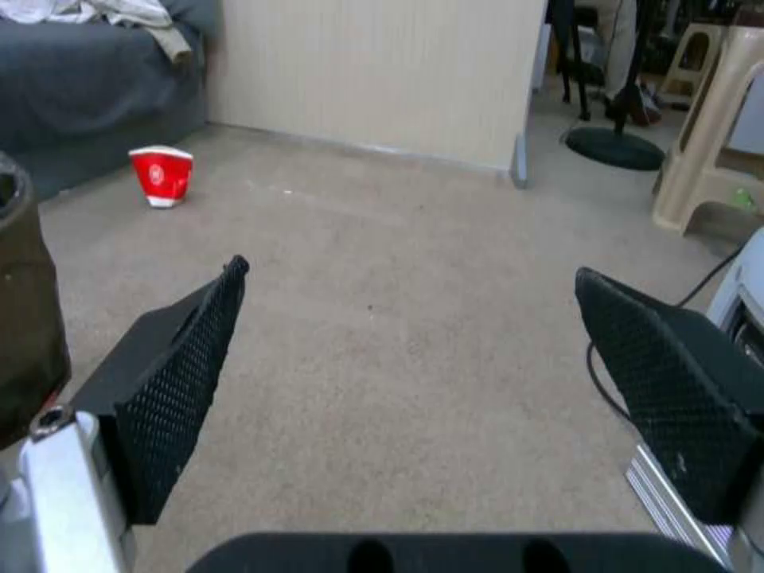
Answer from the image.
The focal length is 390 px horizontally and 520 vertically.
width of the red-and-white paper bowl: 131 mm
